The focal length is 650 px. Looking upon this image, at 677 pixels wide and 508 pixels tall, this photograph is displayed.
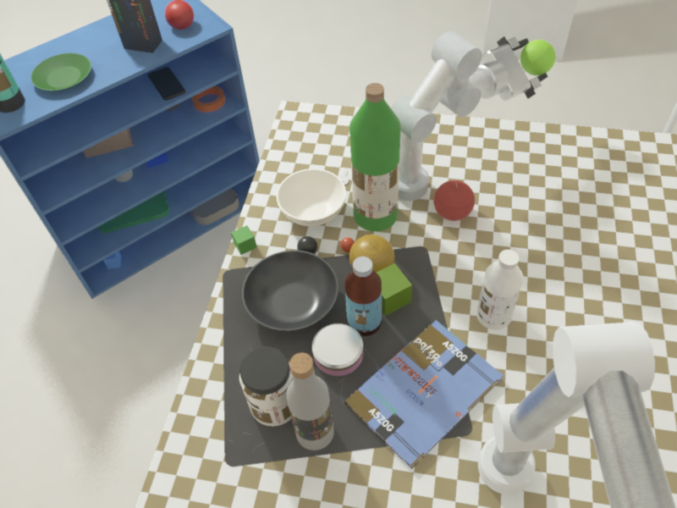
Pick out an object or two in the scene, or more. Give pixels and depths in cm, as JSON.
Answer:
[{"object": "book", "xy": [423, 392], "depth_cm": 105.5}, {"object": "can", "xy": [338, 350], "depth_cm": 108.3}, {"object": "bowl", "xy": [311, 196], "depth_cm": 133.4}, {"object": "jar", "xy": [266, 384], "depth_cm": 95.1}]

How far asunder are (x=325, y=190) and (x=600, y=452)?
882mm

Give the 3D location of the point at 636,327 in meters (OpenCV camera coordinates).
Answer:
(0.257, 0.063, 0.563)

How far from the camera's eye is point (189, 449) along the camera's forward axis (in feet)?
3.378

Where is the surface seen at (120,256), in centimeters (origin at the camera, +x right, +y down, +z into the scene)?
(-77.5, 1.1, 232.7)

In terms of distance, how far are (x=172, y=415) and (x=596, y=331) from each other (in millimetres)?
732

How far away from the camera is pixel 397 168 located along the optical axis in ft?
3.845

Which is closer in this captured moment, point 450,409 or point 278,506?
point 278,506

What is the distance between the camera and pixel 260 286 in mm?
1191

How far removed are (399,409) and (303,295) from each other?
0.912 ft

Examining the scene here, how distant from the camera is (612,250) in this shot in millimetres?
1222

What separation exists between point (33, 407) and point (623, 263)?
1.731 m

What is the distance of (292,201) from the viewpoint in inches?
51.99

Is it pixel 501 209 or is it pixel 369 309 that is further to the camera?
pixel 501 209

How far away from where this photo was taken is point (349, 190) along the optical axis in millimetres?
1345

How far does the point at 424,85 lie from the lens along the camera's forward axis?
3.812 ft

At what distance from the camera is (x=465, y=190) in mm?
1236
